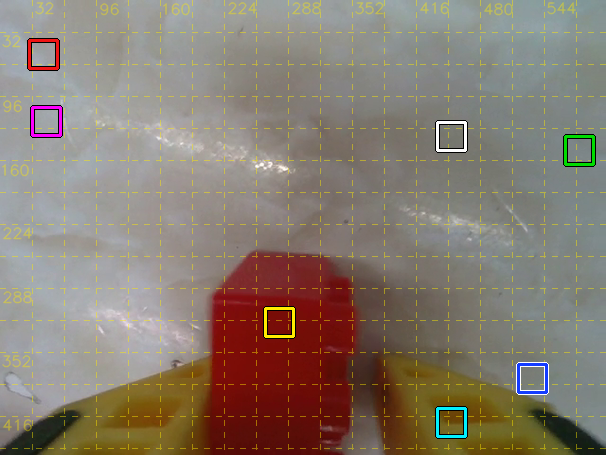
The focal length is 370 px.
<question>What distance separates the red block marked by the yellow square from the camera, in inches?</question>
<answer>About 2.5 inches.</answer>
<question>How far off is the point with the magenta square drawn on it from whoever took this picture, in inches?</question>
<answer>About 3.6 inches.</answer>
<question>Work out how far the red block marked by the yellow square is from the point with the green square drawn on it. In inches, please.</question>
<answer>About 2.9 inches.</answer>
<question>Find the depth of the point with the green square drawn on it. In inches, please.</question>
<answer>About 3.2 inches.</answer>
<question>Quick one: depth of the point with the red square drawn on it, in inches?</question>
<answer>About 3.5 inches.</answer>
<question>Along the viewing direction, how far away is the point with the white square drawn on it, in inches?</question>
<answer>About 3.2 inches.</answer>
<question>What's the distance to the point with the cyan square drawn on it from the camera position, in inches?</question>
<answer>About 2.8 inches.</answer>
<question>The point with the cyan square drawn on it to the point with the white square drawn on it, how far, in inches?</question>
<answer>About 2.3 inches.</answer>
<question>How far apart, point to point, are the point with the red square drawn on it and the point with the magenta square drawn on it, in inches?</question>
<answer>About 0.6 inches.</answer>
